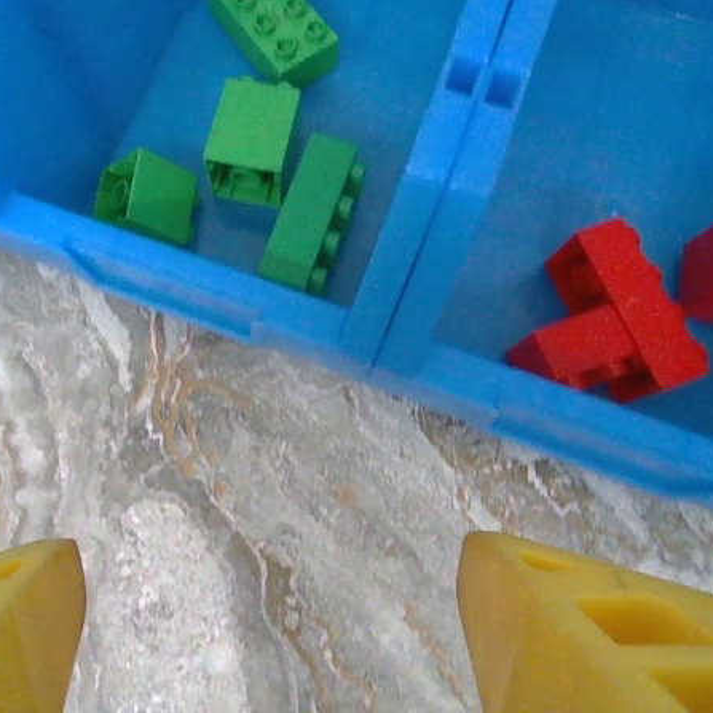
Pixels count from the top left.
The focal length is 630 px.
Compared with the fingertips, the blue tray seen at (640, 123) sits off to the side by 17cm right.
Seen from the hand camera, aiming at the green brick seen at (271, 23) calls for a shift up.
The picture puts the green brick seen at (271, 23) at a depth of 27cm.
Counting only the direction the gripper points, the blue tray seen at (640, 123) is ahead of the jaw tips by 22cm.
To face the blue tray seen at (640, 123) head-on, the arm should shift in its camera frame up.
